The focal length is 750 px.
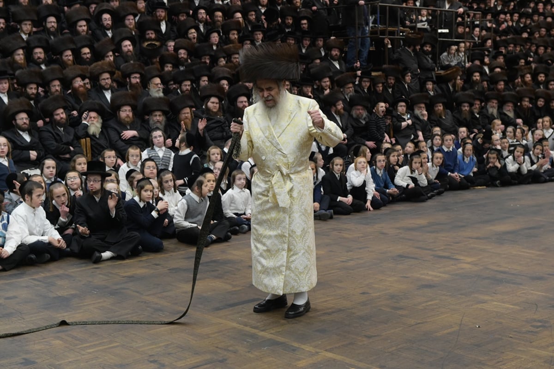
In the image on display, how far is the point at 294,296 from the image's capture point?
18.2ft

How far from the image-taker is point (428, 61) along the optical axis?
16359 mm

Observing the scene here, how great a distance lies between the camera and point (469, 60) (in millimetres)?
18000

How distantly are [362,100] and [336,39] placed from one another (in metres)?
2.25

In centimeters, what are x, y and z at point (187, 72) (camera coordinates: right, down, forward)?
(-144, -180, 1214)

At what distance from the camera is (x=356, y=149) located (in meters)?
11.8

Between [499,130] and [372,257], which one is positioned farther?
[499,130]

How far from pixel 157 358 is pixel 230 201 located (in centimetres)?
473

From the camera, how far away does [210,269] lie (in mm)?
7039

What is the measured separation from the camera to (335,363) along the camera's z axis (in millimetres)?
4430

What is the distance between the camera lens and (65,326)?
208 inches

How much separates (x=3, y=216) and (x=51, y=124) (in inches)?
127

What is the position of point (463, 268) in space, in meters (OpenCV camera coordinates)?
(1.70, 0.76, 6.84)

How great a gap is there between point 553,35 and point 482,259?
16.0 metres

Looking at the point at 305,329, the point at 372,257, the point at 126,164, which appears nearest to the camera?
the point at 305,329

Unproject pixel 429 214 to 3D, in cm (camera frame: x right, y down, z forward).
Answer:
(202, 40, 995)

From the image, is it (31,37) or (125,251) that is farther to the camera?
(31,37)

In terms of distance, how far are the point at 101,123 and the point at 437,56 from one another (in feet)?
29.5

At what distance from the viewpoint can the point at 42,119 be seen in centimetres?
1054

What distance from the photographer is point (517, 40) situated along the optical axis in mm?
19484

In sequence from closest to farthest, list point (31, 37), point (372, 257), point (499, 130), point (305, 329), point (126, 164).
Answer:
1. point (305, 329)
2. point (372, 257)
3. point (126, 164)
4. point (31, 37)
5. point (499, 130)

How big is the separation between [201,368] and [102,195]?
12.7 feet

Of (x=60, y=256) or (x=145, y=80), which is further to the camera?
(x=145, y=80)
